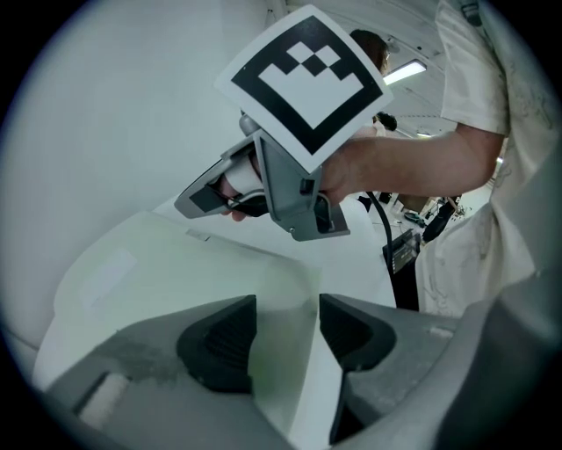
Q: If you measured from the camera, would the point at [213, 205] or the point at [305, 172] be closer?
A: the point at [305, 172]
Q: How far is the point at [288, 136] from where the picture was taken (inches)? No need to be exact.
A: about 3 inches
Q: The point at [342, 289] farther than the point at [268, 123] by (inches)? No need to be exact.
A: about 5 inches
